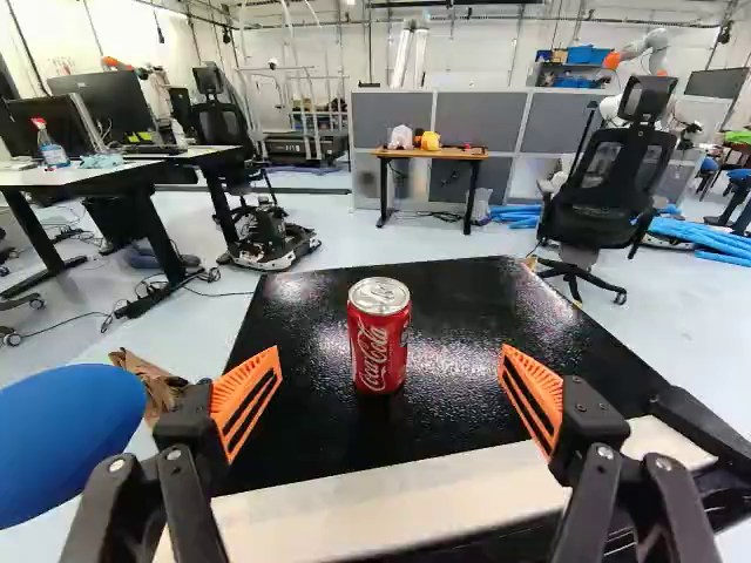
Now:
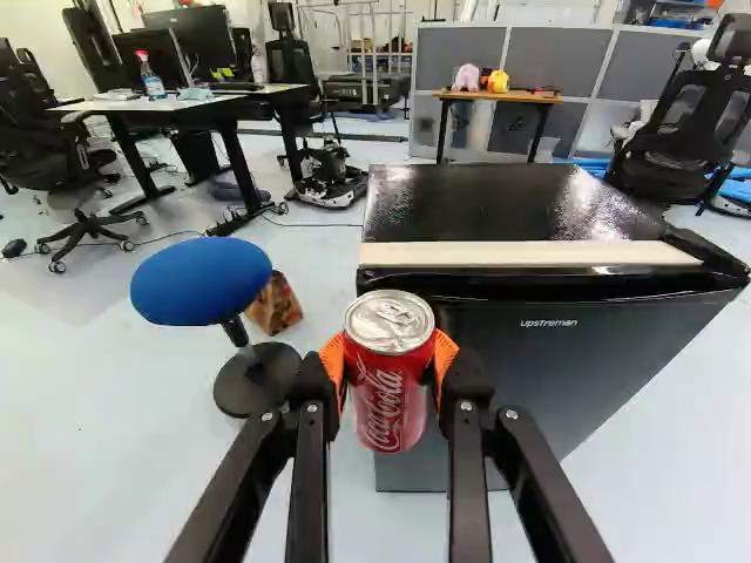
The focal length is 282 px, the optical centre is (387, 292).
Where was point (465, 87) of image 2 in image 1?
[400, 146]
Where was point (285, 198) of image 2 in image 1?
[218, 263]
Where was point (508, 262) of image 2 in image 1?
[434, 529]
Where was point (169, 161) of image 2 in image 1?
[84, 226]
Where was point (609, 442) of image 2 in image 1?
hidden
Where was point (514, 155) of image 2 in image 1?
[454, 204]
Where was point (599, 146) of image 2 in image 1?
[528, 193]
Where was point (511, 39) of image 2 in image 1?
[438, 102]
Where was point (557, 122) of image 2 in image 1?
[488, 175]
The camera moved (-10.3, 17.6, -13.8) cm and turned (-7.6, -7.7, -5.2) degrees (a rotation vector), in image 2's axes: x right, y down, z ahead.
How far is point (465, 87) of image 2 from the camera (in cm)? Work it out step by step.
Same point in image 1: (400, 146)
Lens distortion: small
Corrected for the turn = (400, 146) rotated by (7.6, 7.7, 5.2) degrees = (458, 95)
Disparity in y = 95 - 87 = 8 px, too small to triangulate
Estimated depth: about 244.8 cm
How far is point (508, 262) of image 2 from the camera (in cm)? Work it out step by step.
Same point in image 1: (434, 529)
Lens distortion: small
Corrected for the turn = (434, 529) rotated by (7.6, 7.7, 5.2) degrees = (449, 481)
Disparity in y = 481 - 262 = 219 px
Pixels from centre = 481 - 292 = 189 px
Depth = (focal length * move down - pixels from centre * move ahead) / disparity = (282 * 17.6 - 189 * (-13.8)) / 219 = (4963.2 - (-2608.2)) / 219 = 7571.4 / 219 = 34.6 cm
